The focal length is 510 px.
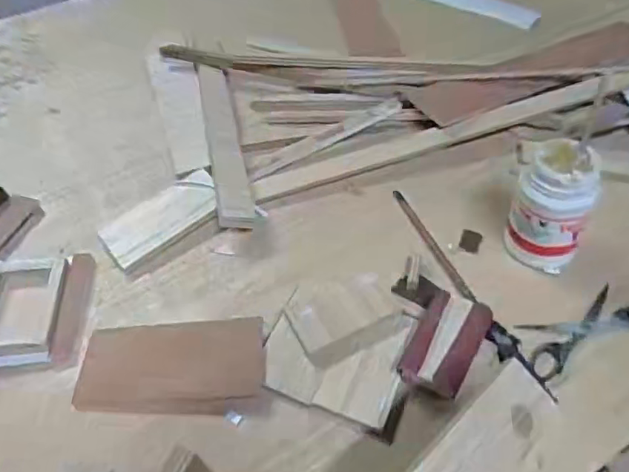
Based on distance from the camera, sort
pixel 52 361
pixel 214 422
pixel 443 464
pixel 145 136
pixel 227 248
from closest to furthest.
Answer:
1. pixel 443 464
2. pixel 214 422
3. pixel 52 361
4. pixel 227 248
5. pixel 145 136

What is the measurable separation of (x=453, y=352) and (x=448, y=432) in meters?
0.156

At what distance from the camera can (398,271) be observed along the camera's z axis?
0.578m

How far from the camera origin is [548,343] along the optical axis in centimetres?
51.7

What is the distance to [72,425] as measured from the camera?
481 mm

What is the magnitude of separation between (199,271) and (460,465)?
37.1cm

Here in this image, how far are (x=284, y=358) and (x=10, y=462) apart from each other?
0.874 ft

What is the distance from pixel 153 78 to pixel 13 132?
0.759 ft

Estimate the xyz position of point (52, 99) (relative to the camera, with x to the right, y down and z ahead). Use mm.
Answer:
(-439, -229, 852)

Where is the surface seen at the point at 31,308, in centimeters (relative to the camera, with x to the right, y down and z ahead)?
(-31.1, 7.9, 55.9)

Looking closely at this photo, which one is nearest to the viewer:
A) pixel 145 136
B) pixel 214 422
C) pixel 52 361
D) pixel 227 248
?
pixel 214 422

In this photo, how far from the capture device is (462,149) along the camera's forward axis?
2.224ft

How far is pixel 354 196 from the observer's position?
0.659m

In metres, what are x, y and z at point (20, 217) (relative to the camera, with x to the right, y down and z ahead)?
(-0.379, -0.024, 0.656)

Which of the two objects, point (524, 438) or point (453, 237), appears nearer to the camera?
point (524, 438)

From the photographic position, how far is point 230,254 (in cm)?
61.3

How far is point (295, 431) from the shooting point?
479mm

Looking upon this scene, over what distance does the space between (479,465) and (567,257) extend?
12.35 inches

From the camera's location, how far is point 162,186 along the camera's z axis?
0.668 metres

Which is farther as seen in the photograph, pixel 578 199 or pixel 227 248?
pixel 227 248

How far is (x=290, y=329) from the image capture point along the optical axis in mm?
529

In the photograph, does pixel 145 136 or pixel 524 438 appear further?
pixel 145 136

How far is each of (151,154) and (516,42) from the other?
0.698 m
